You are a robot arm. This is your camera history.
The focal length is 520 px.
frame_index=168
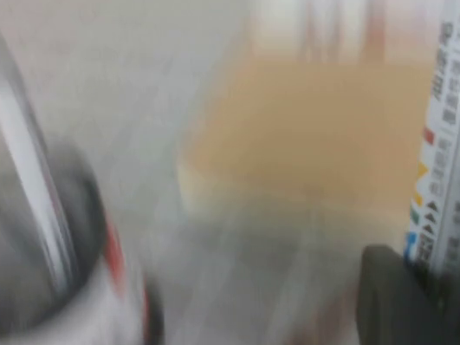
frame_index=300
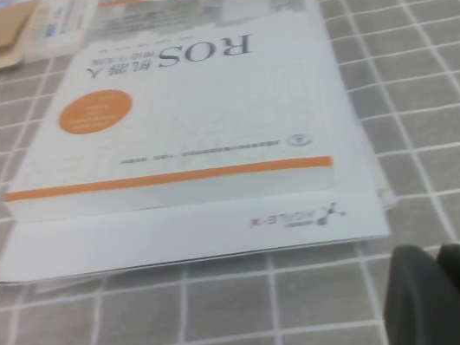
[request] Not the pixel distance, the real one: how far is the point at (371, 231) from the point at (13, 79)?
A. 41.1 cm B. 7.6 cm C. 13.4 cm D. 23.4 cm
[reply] A
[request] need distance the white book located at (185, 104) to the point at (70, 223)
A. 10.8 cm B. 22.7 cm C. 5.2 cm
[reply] A
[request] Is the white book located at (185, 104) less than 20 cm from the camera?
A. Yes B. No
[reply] B
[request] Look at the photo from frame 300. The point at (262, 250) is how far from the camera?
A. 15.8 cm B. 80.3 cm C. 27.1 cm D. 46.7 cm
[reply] C
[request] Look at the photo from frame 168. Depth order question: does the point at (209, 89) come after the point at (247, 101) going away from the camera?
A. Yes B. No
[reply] A
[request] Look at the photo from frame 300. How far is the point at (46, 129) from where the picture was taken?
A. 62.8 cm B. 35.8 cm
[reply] B
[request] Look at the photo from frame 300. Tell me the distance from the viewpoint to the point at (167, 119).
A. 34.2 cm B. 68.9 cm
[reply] A
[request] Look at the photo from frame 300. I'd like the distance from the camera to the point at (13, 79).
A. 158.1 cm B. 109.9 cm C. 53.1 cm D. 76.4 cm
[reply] C
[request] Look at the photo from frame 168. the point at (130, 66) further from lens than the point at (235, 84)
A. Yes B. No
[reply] A
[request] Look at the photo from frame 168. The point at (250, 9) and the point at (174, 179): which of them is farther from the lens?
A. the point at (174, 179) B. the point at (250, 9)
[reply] B
